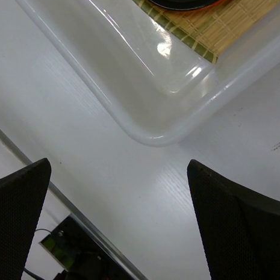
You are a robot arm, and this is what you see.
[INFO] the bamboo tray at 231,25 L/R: right
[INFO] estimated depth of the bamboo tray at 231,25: 27.4cm
